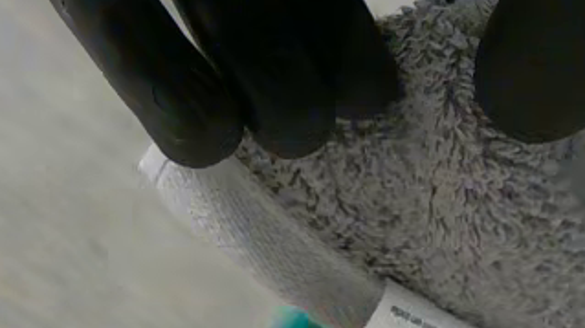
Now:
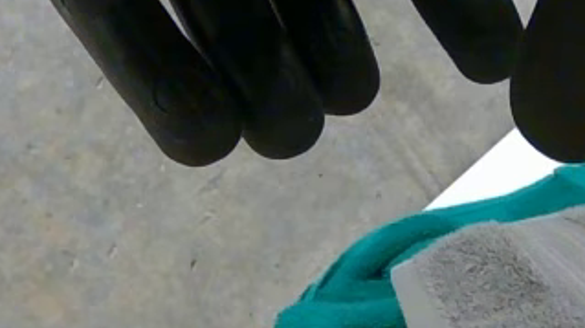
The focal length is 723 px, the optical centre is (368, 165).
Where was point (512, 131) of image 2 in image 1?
hidden
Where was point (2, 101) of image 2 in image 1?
out of view
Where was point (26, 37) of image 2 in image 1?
out of view
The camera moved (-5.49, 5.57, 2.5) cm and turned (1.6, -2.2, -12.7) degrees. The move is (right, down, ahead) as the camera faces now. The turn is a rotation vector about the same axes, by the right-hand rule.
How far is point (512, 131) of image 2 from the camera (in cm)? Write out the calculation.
Same point in image 1: hidden, so can't triangulate
Depth by eye ≈ 71.2 cm
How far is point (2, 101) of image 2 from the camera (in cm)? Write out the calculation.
Same point in image 1: out of view, so can't triangulate
Depth by eye ≈ 54.0 cm
